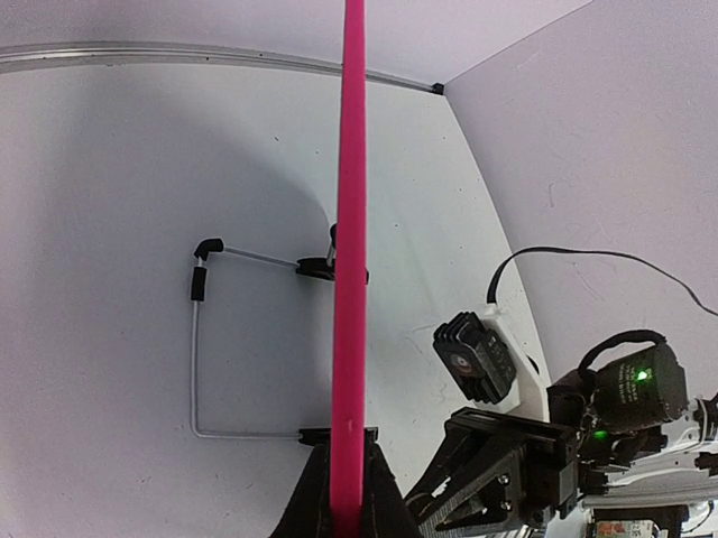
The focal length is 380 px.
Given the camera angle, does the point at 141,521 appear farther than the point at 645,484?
No

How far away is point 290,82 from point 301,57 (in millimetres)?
70

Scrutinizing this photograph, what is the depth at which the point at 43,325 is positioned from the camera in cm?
19.9

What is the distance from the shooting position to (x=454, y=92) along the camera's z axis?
2.421 feet

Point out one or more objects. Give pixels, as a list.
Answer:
- wire stand (195, 337)

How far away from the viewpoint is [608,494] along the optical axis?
66.3 cm

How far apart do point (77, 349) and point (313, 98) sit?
0.378 meters

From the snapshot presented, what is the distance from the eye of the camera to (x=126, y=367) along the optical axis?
0.232 m

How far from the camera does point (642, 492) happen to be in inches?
23.56

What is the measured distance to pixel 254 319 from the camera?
313 mm

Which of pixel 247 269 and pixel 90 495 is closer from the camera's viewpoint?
pixel 90 495

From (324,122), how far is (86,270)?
12.57 inches

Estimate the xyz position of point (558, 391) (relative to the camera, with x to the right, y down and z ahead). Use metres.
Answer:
(0.155, 0.096, 0.244)

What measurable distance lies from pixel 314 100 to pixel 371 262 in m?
0.213

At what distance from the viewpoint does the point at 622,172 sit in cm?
55.8

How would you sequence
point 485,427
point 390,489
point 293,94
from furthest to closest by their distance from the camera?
point 293,94 → point 485,427 → point 390,489

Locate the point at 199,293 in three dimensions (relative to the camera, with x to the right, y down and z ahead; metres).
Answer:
(-0.117, 0.024, 0.283)

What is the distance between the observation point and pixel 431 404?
43.2 cm
